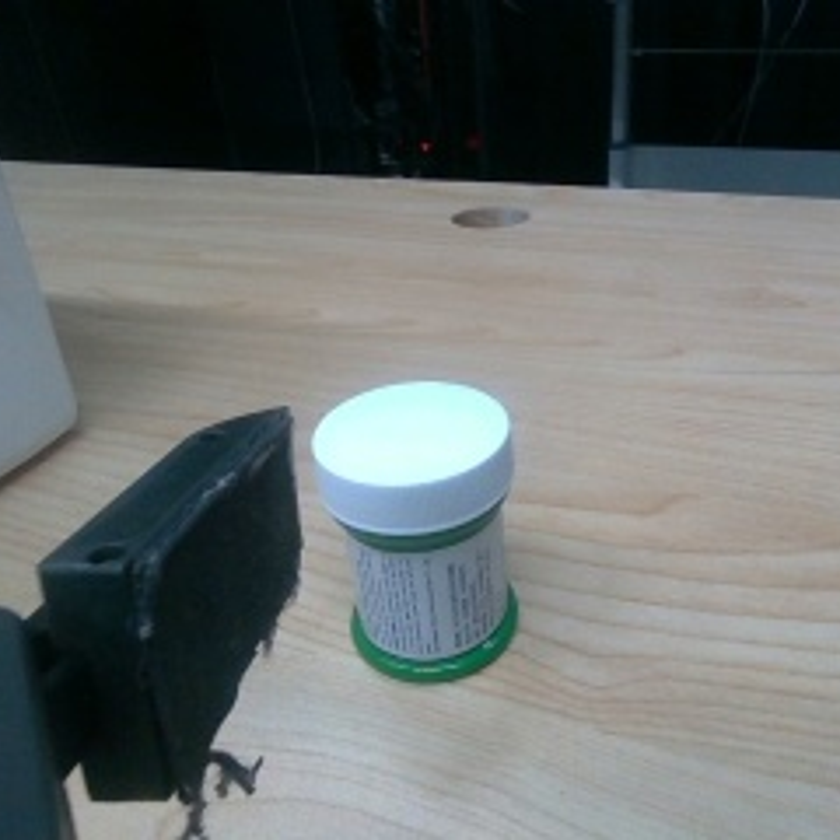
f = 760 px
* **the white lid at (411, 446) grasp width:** 3.7 cm
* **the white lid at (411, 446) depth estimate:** 15.1 cm
